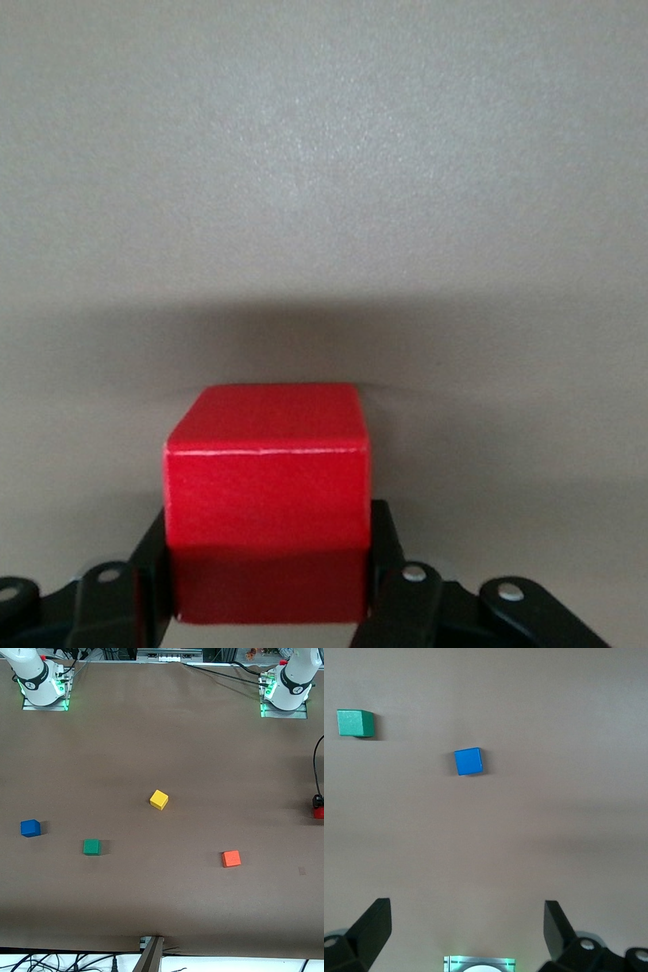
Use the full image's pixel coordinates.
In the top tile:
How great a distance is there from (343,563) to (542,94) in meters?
0.135

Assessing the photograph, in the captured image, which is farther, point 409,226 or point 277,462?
point 409,226

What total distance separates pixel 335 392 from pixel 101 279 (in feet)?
0.258

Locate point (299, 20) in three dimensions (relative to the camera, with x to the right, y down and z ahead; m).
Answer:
(-0.007, -0.085, 0.146)

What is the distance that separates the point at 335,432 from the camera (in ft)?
0.393

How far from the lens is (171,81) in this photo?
149 millimetres

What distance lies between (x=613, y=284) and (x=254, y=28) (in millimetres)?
127

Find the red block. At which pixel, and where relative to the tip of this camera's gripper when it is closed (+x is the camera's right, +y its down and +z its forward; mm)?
[267,465], offset (3, -33, -49)

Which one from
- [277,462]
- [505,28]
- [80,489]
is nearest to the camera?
[277,462]

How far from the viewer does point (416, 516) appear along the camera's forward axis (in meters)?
0.167

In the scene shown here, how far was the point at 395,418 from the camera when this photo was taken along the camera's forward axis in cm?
16.2

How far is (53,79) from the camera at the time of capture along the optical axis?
0.149 meters

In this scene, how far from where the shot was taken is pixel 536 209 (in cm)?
15.3

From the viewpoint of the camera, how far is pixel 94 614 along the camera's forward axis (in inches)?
3.74

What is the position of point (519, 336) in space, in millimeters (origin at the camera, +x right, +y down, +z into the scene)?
(58, 4, 158)

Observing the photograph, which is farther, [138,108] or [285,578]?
[138,108]

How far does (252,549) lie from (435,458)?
0.230 feet

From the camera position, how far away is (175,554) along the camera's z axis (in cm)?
11.7
